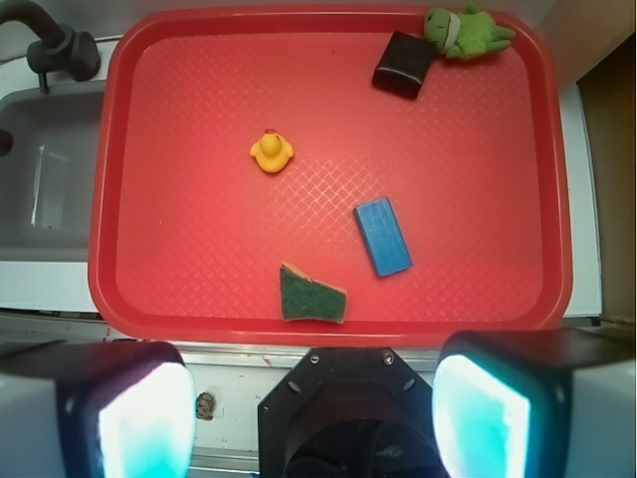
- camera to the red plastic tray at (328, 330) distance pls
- 273 millimeters.
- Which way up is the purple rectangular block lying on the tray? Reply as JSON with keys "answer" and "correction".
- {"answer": null, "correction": "There is no purple block on the tray; the rectangular block there is blue."}
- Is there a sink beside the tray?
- Yes, a grey sink is partly visible to the left of the tray.
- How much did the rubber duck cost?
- The photo can't show what the duck cost.
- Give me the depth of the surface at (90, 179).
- 311 millimeters.
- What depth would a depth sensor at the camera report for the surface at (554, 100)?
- 283 millimeters.
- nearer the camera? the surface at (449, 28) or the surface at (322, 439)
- The surface at (322, 439).
